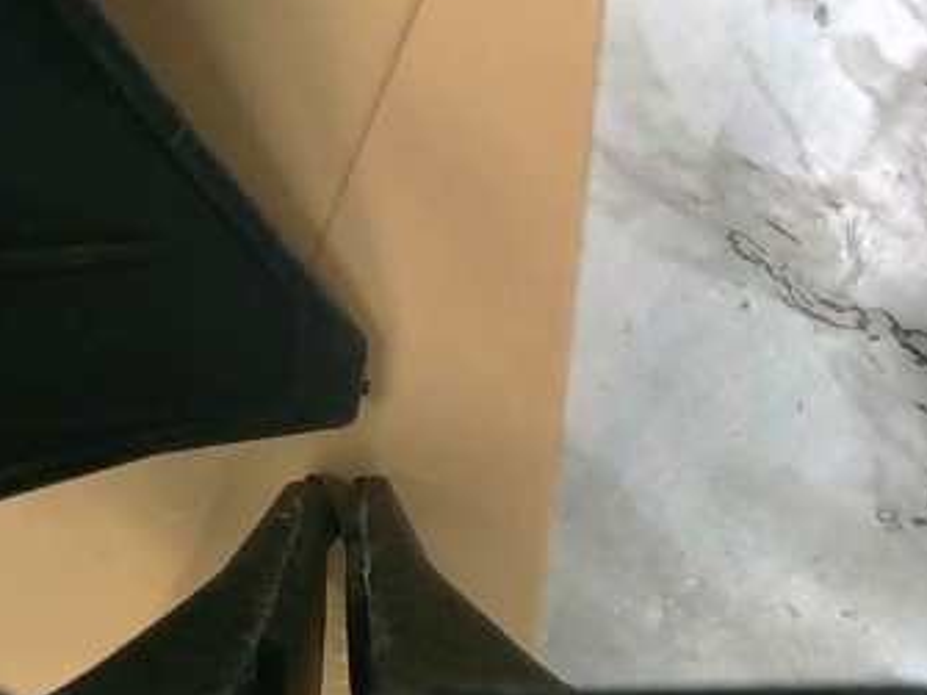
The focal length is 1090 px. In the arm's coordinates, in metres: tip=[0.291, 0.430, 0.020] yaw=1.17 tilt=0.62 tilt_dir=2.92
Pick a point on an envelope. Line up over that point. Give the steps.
Envelope: pixel (386, 73)
Spot straight below the gripper: (342, 489)
Offset right in the image: about 0.008 m
Offset up in the image: about 0.056 m
Image right, in the arm's axes = (cos(yaw), sin(yaw)) = (cos(1.17), sin(1.17)) = (0.390, 0.921)
Image up, in the arm's axes = (-sin(yaw), cos(yaw)) = (-0.921, 0.390)
Move = offset right * image right + offset up * image up = 0.008 * (0.390, 0.921) + 0.056 * (-0.921, 0.390) = (-0.048, 0.029) m
New position = tip + move = (0.291, 0.430) + (-0.048, 0.029) = (0.243, 0.459) m
Length of the move = sqrt((-0.048)^2 + 0.029^2) = 0.056 m
Lined up before moving (within 0.02 m)? 0.056 >= 0.02, so no
